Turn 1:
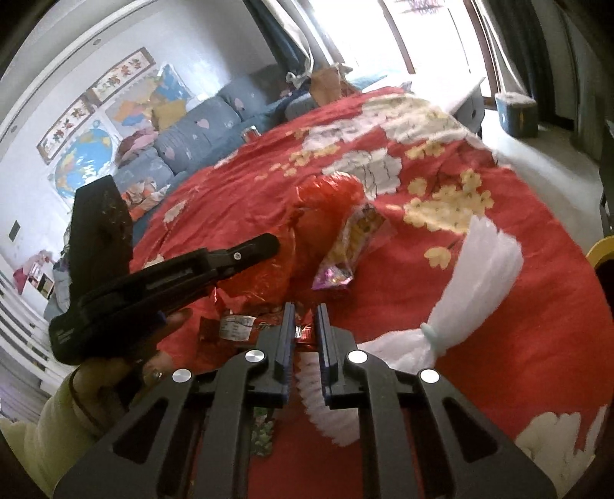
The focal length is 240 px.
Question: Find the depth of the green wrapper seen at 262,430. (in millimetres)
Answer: It's about 113 millimeters away.

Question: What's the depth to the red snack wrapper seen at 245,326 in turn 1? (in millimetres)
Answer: 145 millimeters from the camera.

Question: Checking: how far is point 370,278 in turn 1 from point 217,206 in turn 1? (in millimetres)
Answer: Roughly 327 millimeters.

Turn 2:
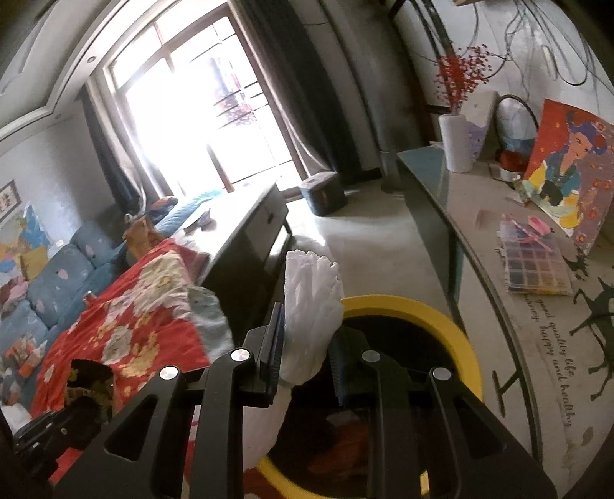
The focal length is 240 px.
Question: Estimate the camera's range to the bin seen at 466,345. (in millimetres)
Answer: Roughly 189 millimeters from the viewpoint.

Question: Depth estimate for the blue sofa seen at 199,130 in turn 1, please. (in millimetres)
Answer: Close to 2096 millimeters.

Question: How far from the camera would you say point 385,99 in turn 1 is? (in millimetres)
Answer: It's roughly 400 millimeters from the lens.

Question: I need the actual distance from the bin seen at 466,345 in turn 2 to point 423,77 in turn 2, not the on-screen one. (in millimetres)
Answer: Estimated: 1606 millimeters.

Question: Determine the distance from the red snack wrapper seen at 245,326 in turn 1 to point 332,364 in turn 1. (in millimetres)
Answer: They're about 85 millimeters apart.

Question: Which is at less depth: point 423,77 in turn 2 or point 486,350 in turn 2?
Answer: Point 486,350 in turn 2 is closest.

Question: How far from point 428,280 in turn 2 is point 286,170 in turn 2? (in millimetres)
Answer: Roughly 1797 millimeters.

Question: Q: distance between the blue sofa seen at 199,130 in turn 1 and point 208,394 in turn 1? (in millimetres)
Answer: Approximately 2682 millimeters.

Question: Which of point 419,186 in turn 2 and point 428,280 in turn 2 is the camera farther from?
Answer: Farther: point 428,280 in turn 2

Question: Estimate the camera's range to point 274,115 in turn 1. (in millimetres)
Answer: Roughly 1891 millimeters.

